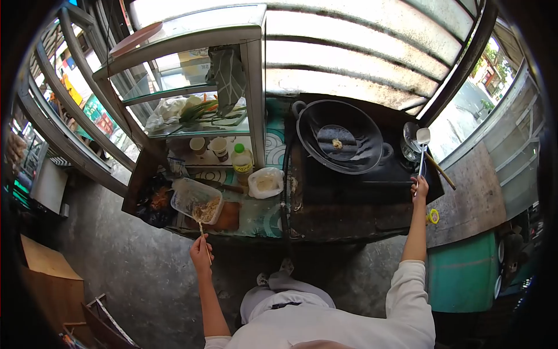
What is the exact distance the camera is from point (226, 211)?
27.65 inches

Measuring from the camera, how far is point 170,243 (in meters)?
1.310

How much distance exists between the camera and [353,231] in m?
0.693

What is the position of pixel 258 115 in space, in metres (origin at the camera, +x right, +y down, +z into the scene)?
(-0.059, -0.161, 0.494)

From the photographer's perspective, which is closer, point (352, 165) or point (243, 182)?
point (352, 165)

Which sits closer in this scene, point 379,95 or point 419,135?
point 419,135

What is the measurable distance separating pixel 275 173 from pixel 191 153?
37.7 centimetres

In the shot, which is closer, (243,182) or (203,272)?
(203,272)

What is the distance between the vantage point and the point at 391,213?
2.481ft

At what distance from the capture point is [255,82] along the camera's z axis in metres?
0.386

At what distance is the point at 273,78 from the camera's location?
0.716 metres

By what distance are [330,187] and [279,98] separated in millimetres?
496

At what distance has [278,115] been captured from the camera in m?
0.944

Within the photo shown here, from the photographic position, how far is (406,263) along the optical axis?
0.305 m

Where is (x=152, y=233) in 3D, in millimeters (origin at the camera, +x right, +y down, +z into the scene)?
(-1203, 587, 1302)

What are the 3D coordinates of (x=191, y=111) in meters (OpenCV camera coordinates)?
(-0.330, -0.225, 0.584)

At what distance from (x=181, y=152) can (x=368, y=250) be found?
168.7 centimetres

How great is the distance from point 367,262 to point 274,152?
1.374 m

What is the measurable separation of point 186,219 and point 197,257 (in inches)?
12.14

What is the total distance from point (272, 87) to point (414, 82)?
2.464 feet

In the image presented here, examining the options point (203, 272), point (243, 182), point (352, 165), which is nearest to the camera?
point (203, 272)

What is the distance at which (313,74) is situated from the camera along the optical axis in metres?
0.697

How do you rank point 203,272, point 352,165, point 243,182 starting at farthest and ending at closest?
point 243,182, point 352,165, point 203,272
